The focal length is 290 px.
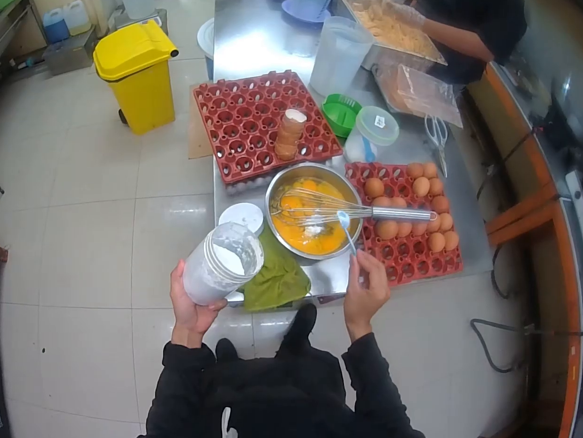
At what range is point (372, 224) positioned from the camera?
0.625m

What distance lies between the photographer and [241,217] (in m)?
0.573

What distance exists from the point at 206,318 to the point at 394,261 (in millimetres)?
405

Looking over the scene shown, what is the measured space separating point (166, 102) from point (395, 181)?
4.488 feet

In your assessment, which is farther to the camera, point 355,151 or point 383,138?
point 355,151

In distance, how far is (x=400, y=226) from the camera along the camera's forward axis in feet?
2.021

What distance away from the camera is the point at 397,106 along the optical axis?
800 millimetres

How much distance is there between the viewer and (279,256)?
0.571 meters

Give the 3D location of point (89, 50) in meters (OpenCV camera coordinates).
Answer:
(-1.448, -1.335, 1.518)

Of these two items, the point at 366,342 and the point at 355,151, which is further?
the point at 355,151

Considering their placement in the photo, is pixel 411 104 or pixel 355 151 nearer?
pixel 355 151

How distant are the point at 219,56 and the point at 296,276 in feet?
2.303

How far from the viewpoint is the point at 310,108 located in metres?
0.707

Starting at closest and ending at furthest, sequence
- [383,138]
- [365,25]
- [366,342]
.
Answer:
[366,342] → [383,138] → [365,25]

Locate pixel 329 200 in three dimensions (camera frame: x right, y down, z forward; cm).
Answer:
(8.5, -4.1, 63.8)

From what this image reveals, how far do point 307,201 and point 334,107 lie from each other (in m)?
0.321

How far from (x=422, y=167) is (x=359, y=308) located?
437 mm

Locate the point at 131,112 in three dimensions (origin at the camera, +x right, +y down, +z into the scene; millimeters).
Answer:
(-877, -626, 1381)

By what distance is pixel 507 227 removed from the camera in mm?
1499

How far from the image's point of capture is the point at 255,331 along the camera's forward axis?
4.382 feet

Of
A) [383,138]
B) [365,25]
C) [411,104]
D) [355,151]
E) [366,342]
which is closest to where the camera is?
[366,342]

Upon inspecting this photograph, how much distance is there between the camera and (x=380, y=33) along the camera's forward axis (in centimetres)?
96.2

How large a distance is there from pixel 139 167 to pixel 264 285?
1334 mm
